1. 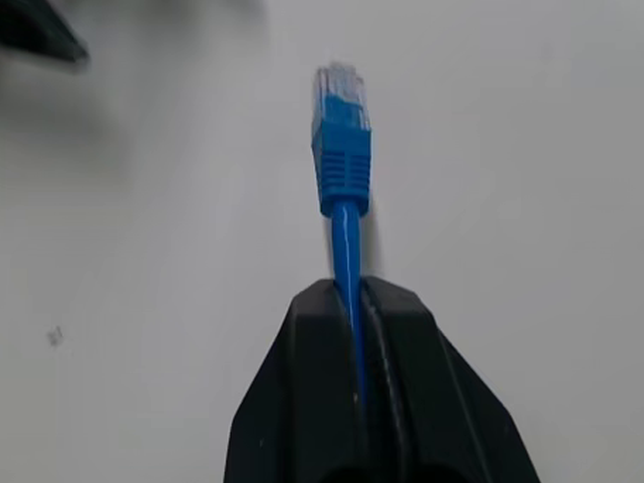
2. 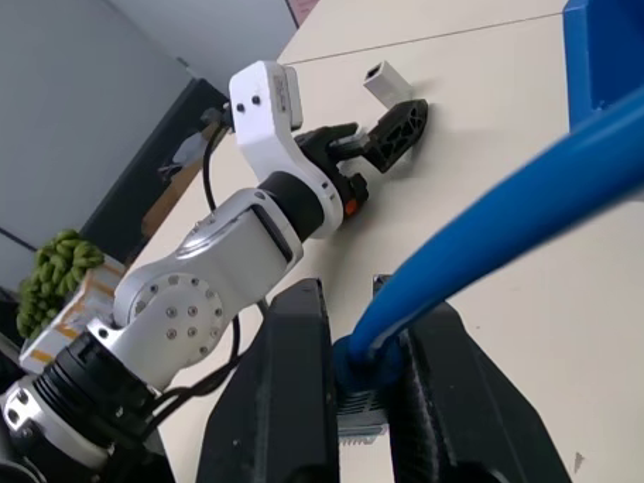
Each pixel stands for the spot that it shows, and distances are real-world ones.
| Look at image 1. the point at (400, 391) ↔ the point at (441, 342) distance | 10 mm |
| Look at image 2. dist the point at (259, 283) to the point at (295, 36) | 480 mm |
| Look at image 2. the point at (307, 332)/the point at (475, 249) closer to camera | the point at (475, 249) |
